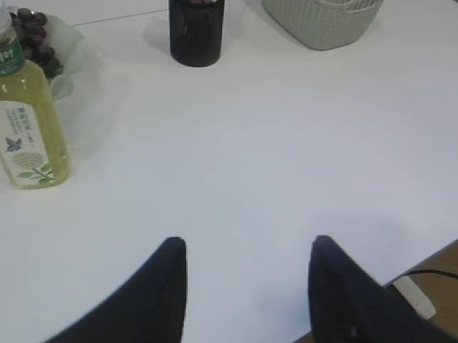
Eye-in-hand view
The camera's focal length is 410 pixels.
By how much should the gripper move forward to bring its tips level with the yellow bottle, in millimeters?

roughly 254 mm

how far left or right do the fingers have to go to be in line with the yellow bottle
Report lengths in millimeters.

left by 204 mm

